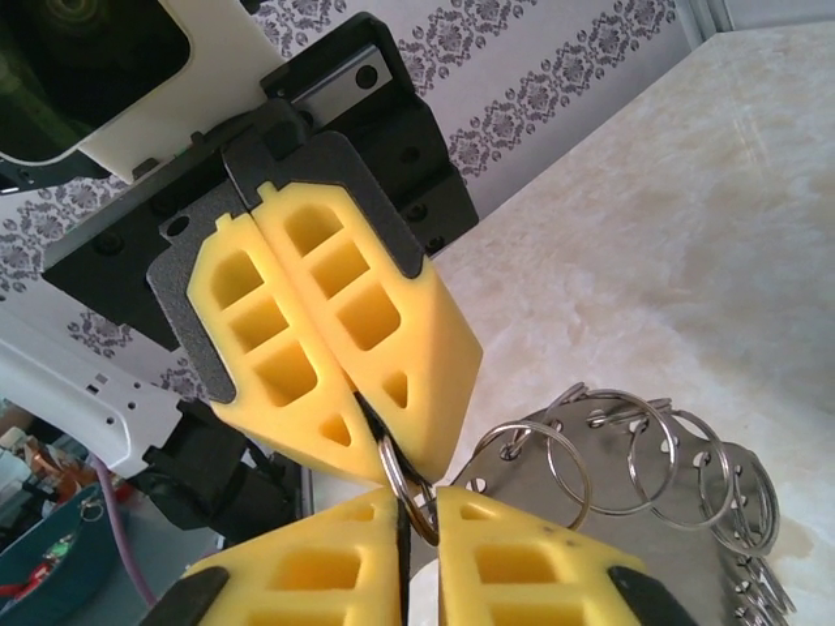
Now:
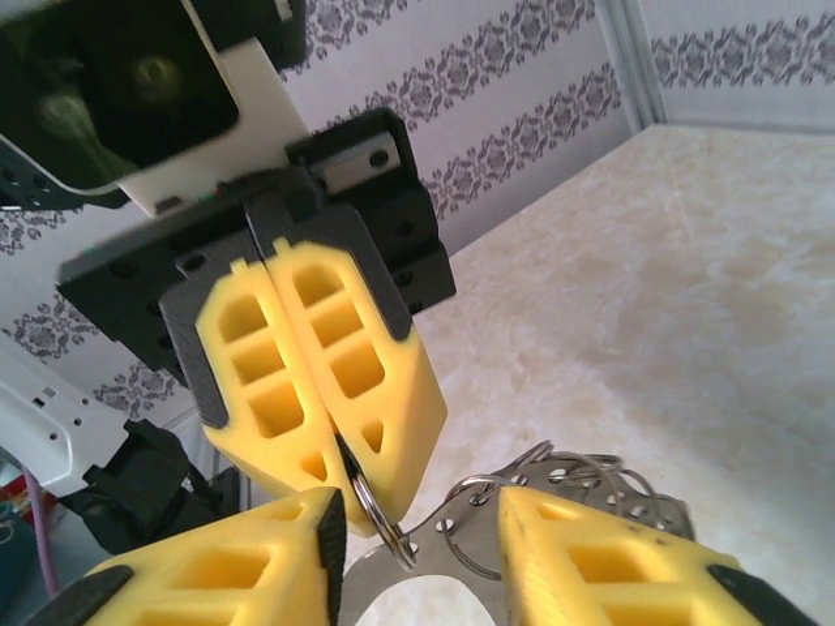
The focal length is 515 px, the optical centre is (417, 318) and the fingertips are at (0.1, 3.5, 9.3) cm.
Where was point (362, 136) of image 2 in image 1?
[344, 54]
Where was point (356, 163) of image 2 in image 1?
[342, 86]
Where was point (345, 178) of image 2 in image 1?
[332, 105]
